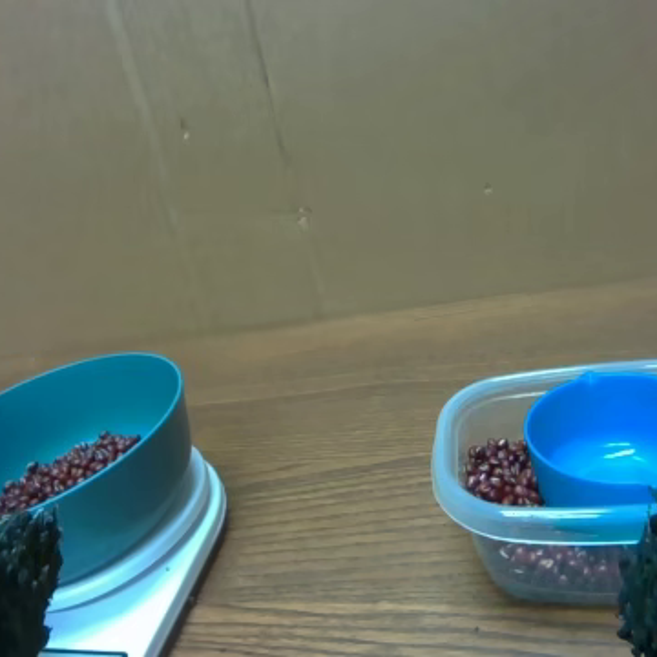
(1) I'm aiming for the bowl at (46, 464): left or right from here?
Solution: Left
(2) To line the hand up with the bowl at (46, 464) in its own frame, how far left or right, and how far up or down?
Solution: 21.1 centimetres left and 18.4 centimetres down
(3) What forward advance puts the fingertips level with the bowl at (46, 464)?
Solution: Around 25.6 centimetres
